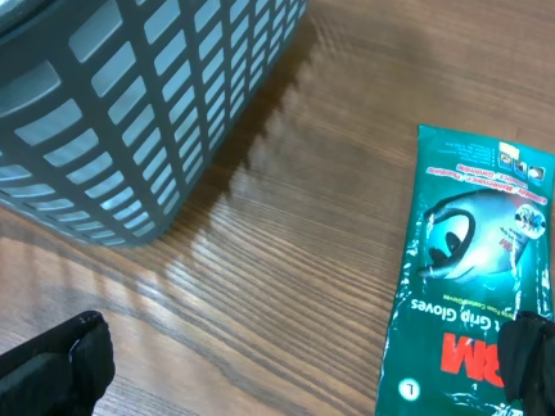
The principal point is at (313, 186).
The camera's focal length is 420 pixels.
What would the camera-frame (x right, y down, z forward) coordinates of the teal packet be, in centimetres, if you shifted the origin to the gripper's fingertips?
(14.0, 4.1, 26.0)
